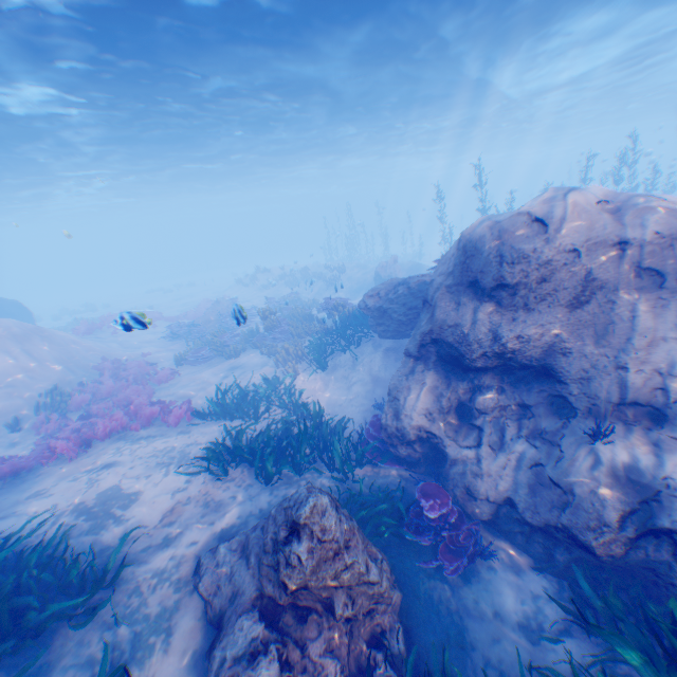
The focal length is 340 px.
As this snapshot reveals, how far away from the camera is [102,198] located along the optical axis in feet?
139

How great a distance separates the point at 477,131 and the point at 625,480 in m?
40.8

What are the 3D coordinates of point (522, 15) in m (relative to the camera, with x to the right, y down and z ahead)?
(7.65, -13.47, 14.11)

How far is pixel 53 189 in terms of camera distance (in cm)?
3347

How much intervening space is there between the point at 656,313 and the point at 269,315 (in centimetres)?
1436

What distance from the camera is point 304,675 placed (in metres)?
4.34

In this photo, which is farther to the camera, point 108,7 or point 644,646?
point 108,7

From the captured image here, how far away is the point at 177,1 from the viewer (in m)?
10.3

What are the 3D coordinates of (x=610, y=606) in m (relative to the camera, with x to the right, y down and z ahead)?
(3.42, 3.37, 4.25)

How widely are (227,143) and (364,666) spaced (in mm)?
30727

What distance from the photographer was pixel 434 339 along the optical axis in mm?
7812

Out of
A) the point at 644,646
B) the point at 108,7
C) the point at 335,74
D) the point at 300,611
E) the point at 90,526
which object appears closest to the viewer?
the point at 644,646

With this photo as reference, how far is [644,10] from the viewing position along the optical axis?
15.2m

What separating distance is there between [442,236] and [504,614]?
2458cm

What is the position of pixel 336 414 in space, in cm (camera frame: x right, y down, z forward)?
(-5, 256, 1145)

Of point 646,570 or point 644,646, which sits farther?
point 646,570

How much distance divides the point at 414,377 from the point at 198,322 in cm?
1753

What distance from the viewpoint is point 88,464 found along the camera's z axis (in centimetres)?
910

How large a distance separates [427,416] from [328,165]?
42953 millimetres

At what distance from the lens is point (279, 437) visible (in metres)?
9.48

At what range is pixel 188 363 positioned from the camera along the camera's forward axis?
17109 mm

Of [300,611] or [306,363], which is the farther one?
[306,363]

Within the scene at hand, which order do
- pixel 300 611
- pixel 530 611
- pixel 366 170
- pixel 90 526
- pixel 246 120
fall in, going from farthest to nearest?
pixel 366 170, pixel 246 120, pixel 90 526, pixel 530 611, pixel 300 611
